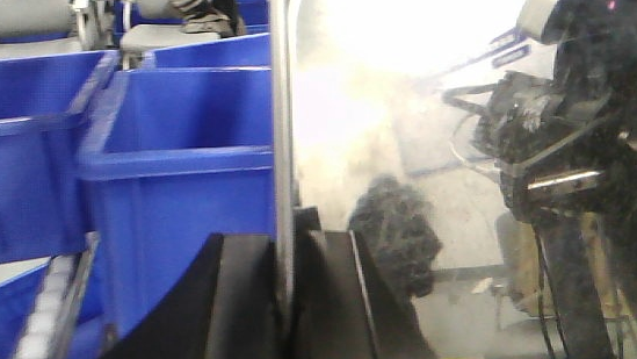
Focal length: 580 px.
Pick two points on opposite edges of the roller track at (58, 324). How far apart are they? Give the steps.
Real size ≈ 5.1 cm
Endpoints: (29, 313), (74, 331)
Apparent size = √((74 − 29)² + (331 − 313)²) = 48 px
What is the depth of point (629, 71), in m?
0.191
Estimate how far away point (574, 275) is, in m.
0.209
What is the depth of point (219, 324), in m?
0.089
